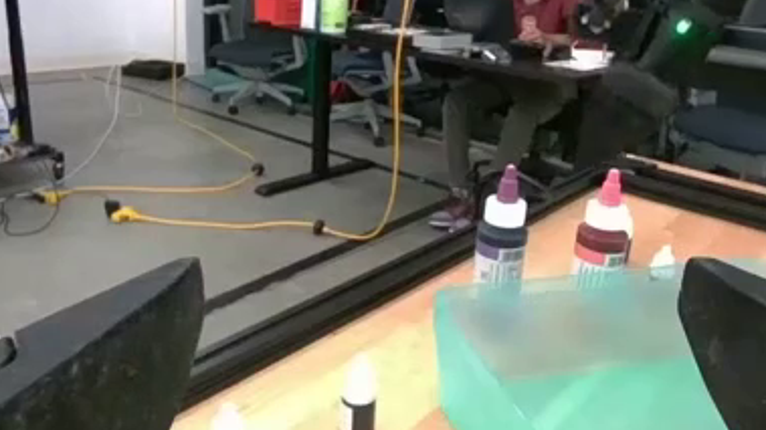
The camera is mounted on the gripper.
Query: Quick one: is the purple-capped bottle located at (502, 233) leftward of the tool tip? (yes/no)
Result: No.
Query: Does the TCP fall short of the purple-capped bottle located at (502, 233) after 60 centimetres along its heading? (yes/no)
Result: No.
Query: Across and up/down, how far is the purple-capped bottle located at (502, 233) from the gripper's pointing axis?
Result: 6.5 centimetres to the right, then 13.2 centimetres down.
